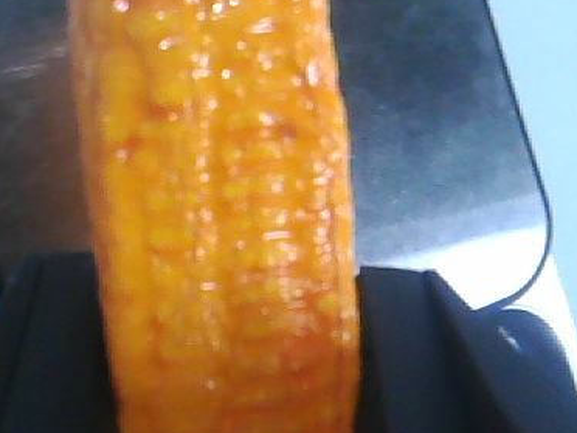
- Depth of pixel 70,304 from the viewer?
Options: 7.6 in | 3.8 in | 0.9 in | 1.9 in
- 3.8 in
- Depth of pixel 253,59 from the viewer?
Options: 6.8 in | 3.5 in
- 3.5 in
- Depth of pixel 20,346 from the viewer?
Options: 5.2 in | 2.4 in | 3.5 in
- 3.5 in
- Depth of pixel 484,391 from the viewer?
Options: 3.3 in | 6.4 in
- 3.3 in
